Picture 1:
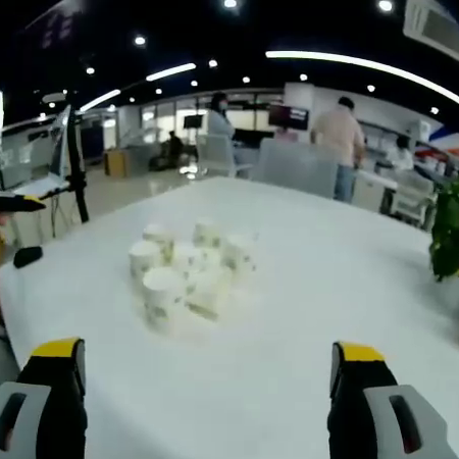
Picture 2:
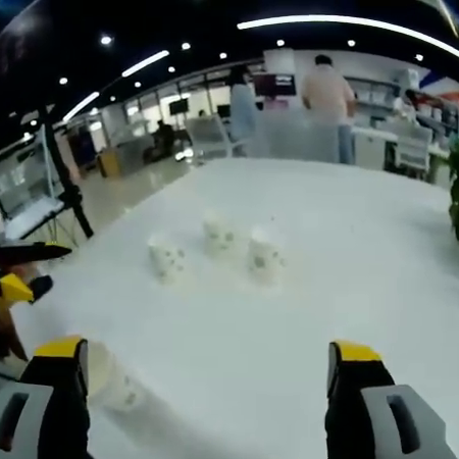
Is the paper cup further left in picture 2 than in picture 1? No
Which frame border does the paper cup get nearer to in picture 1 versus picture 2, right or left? Left
